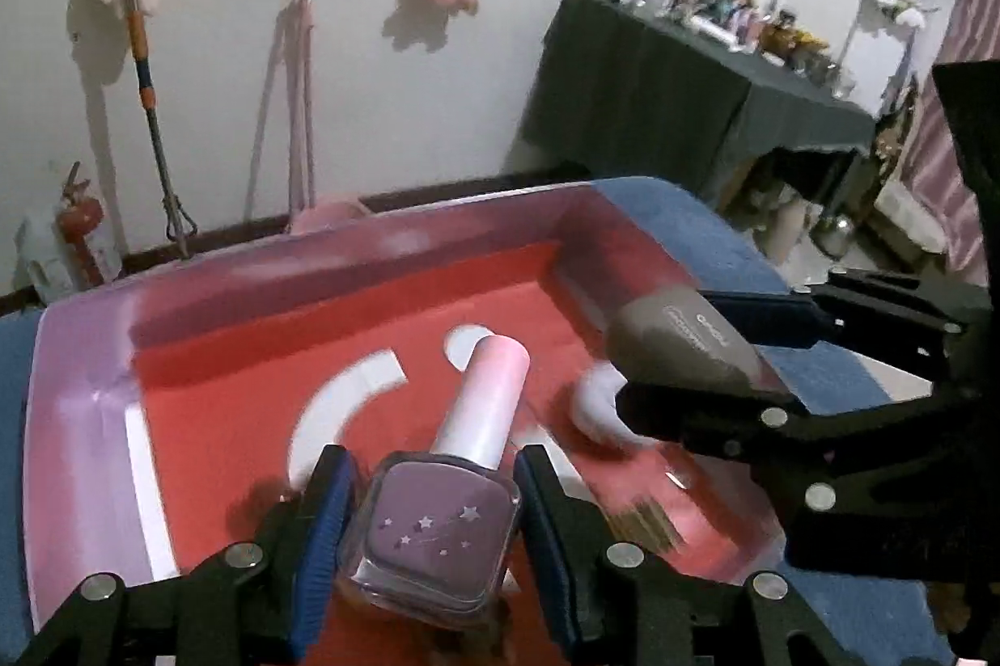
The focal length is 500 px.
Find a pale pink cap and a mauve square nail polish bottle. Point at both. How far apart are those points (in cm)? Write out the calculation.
Pale pink cap: at (477, 423), depth ≈ 11.9 cm
Mauve square nail polish bottle: at (424, 548), depth ≈ 9.5 cm
Offset across the image ≈ 2.5 cm
Depth offset = 11.9 - 9.5 = 2.4 cm
Straight-line distance = √(offset across the image² + depth offset²) = √(2.5² + 2.4²) = 3.5 cm
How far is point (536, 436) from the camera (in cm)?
24.3
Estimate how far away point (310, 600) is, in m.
0.07
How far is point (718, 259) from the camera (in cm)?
37.6
